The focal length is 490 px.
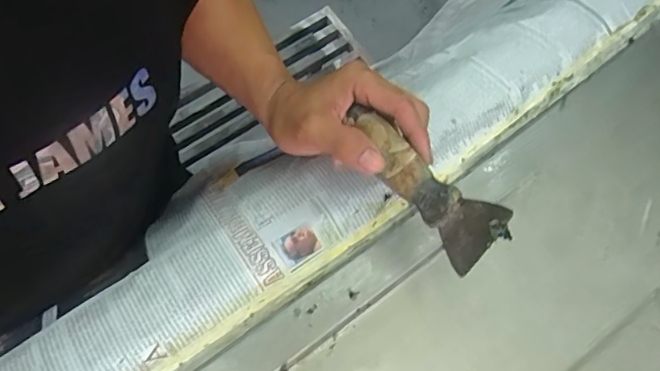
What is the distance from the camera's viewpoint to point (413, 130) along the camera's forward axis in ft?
1.12

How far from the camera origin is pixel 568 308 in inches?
14.71

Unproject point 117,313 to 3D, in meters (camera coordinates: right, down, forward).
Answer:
(-0.154, 0.093, 0.359)

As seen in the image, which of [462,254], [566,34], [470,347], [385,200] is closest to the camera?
[462,254]

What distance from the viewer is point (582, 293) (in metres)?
0.38

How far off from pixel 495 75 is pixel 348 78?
171 millimetres

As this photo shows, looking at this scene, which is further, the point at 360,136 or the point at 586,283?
the point at 586,283

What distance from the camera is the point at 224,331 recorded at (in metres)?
0.37

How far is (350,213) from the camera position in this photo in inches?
15.52

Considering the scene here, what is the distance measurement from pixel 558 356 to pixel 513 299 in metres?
0.05

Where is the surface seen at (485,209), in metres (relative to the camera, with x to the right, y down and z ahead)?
(0.098, 0.015, 0.310)

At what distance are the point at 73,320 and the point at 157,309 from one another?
6.2 centimetres

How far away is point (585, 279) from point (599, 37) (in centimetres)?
25.7

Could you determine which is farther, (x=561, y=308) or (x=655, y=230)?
(x=655, y=230)

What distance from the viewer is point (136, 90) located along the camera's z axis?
288 mm

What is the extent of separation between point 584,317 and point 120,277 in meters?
0.35

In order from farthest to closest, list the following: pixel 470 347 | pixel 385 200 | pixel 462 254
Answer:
pixel 385 200
pixel 470 347
pixel 462 254

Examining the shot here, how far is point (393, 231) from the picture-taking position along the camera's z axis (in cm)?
39.9

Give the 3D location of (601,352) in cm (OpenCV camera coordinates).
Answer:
(20.0, 12.2, 36.3)

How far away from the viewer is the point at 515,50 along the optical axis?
0.47 metres

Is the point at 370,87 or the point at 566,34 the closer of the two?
the point at 370,87

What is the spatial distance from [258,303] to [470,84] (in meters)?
0.27

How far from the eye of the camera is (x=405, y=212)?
1.333 ft
